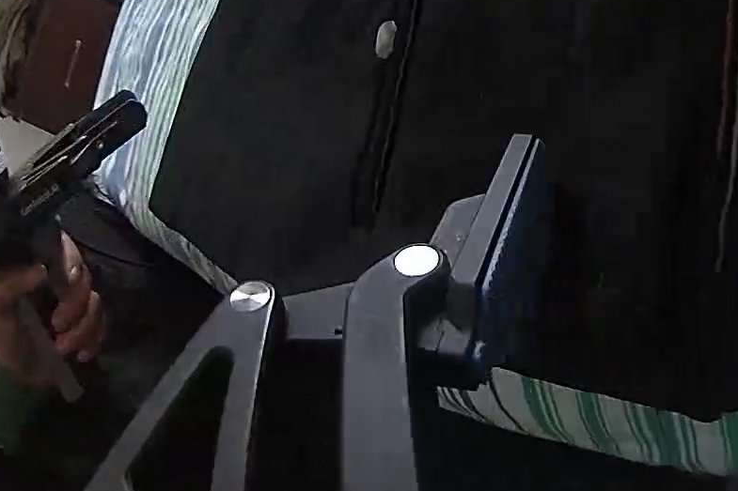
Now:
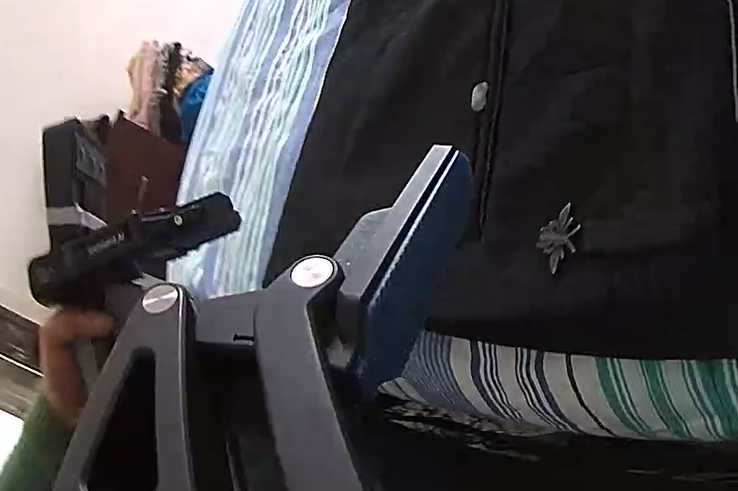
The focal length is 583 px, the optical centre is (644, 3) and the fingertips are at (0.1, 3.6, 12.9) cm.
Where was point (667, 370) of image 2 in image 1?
[606, 402]
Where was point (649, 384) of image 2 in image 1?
[582, 409]
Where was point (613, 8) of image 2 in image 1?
out of view
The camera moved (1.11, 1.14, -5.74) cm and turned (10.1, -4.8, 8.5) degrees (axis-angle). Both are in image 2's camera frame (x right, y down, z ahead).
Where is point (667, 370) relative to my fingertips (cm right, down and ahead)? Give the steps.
Same point in image 1: (606, 402)
Lens distortion: large, but it mostly cancels out here
Without the rotation = (606, 402) rotated by (-10.1, 4.8, -8.5) degrees = (730, 574)
Shift in y = 574 − 370 = 204 px
Pixels from centre = 574 − 3 = 571 px
Depth = (focal length × move down − pixels from centre × move ahead) / shift = (583 × 1.14 − 571 × (-5.74)) / 204 = (664.62 − (-3277.54)) / 204 = 3942.16 / 204 = 19.3 cm
Right of the camera ≈ 0.9 cm
Down from the camera ≈ 14.2 cm
Offset = (right, down, depth) − fingertips = (0.9, 14.2, 19.3) − (0.1, 3.6, 12.9) = (0.8, 10.6, 6.4) cm
If I closed now, would that point be between the fingertips? no
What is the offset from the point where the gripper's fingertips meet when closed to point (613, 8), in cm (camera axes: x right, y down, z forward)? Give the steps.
Same point in image 1: out of view, so can't triangulate
Depth by eye ≈ 20.5 cm
Right of the camera = (x − centre x) × depth / focal length = (613 − 644) × 20.5 / 583 = -1.1 cm
Down from the camera = (y − centre y) × depth / focal length = (8 − 3) × 20.5 / 583 = 0.2 cm
Offset = (right, down, depth) − fingertips = (-1.1, 0.2, 20.5) − (0.1, 3.6, 12.9) = (-1.2, -3.4, 7.6) cm
If I closed now, would that point be between the fingertips? no
